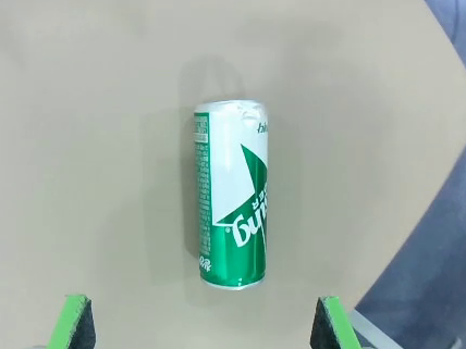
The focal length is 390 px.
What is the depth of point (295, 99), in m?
0.318
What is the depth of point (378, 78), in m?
0.337
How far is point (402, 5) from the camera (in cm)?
32.7
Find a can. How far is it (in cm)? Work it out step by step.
Position in the image: (231, 132)
Opposite edges: (230, 100), (230, 288)
Apparent size = 288 - 100 = 188 px
Actual size ≈ 13.5 cm
Depth = focal length · actual size / apparent size = 390 · 13.5 / 188 = 28.0 cm
